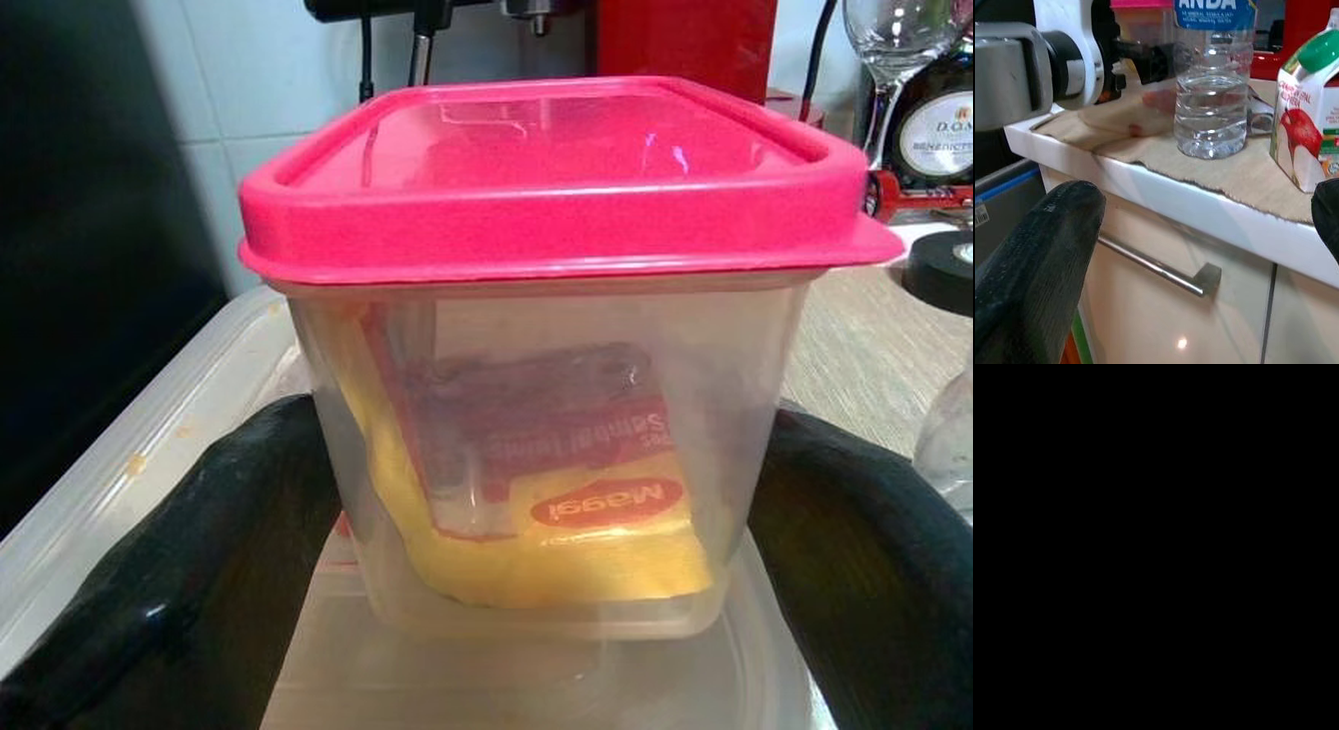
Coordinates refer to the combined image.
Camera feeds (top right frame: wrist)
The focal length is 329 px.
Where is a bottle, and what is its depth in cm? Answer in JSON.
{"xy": [1212, 78], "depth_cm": 24.3}
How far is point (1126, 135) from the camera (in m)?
0.327
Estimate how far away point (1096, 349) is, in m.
0.545
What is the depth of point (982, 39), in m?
0.174
